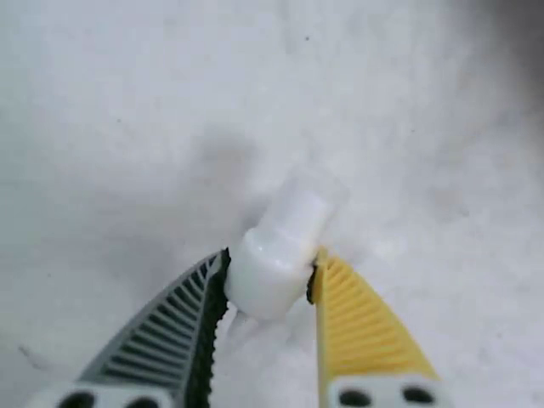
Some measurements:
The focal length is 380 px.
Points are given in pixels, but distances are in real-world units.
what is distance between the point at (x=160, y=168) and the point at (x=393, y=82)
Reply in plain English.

~88 mm

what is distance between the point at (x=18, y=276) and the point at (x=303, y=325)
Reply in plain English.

~122 mm

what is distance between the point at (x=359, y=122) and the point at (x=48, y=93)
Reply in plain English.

~109 mm

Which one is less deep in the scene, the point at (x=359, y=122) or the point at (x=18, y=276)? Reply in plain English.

The point at (x=359, y=122) is nearer.

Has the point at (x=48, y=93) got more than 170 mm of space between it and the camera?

no

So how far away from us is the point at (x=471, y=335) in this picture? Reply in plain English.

The point at (x=471, y=335) sits about 165 mm away.

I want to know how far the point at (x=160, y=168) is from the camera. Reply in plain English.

Its depth is about 143 mm.

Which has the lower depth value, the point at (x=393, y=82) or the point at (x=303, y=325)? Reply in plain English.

The closer one is the point at (x=393, y=82).

